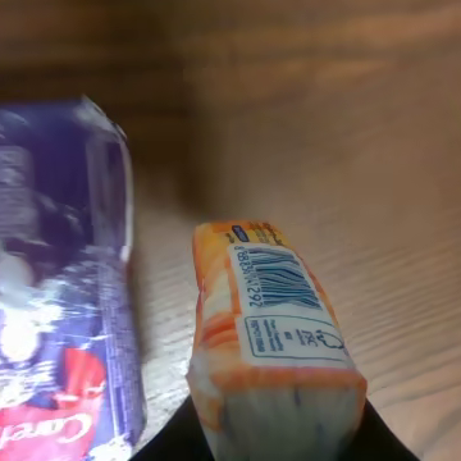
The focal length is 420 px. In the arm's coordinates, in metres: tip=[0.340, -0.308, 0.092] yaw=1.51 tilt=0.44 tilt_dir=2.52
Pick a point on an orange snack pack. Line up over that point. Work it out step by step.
Orange snack pack: pixel (270, 320)
Spot straight below the gripper: (269, 378)
Offset right in the image: about -0.004 m
Offset up in the image: about 0.018 m
Image right, in the arm's axes = (cos(yaw), sin(yaw)) = (cos(1.51), sin(1.51)) = (0.061, 0.998)
Image up, in the arm's axes = (-sin(yaw), cos(yaw)) = (-0.998, 0.061)
Move = offset right * image right + offset up * image up = -0.004 * (0.061, 0.998) + 0.018 * (-0.998, 0.061) = (-0.018, -0.003) m
New position = tip + move = (0.340, -0.308) + (-0.018, -0.003) = (0.322, -0.311) m
Distance to move = sqrt((-0.018)^2 + (-0.003)^2) = 0.018 m
Lined up already (within 0.02 m)? 0.018 < 0.02, so yes
